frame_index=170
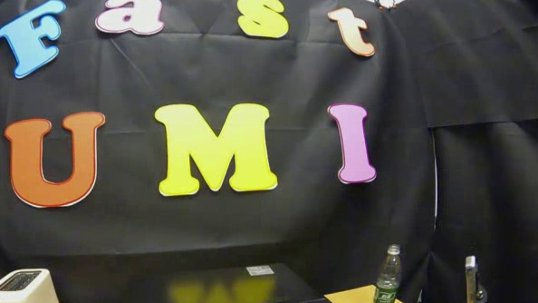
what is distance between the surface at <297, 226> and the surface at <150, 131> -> 53.3cm.
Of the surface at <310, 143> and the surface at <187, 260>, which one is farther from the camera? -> The surface at <310, 143>.
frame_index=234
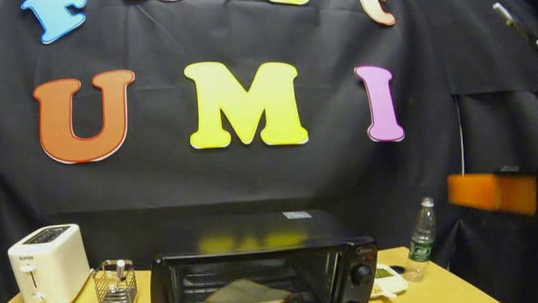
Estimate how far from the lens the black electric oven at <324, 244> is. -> 39.8cm.
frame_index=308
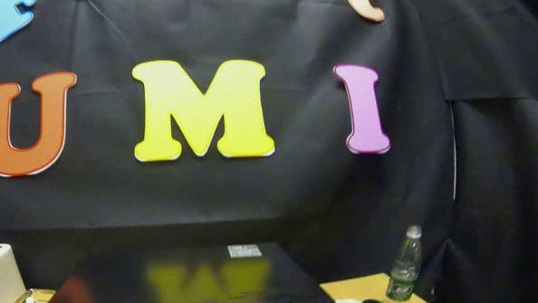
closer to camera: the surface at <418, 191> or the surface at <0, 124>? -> The surface at <0, 124>.
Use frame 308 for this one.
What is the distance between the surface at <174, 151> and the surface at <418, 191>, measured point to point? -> 76.2cm.
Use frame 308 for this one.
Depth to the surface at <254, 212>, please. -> 68.3cm.
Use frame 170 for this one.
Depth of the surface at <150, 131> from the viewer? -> 77.0cm.
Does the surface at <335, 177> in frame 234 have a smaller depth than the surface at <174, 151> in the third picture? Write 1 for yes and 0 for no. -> 0
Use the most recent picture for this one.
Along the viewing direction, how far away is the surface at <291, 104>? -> 77.1cm.
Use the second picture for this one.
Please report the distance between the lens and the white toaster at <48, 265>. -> 39.7cm.
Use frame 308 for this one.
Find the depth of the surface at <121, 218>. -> 57.8cm.
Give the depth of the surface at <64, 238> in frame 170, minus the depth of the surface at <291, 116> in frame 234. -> -27.5cm.
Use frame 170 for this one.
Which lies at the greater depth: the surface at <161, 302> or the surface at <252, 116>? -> The surface at <252, 116>.
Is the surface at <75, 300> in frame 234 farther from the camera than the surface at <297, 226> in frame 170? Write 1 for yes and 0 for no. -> 0
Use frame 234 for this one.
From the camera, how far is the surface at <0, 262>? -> 55.4cm.
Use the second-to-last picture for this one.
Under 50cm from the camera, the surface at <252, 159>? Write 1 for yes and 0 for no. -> 0
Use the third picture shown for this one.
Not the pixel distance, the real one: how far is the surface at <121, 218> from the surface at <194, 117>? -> 32.8cm.
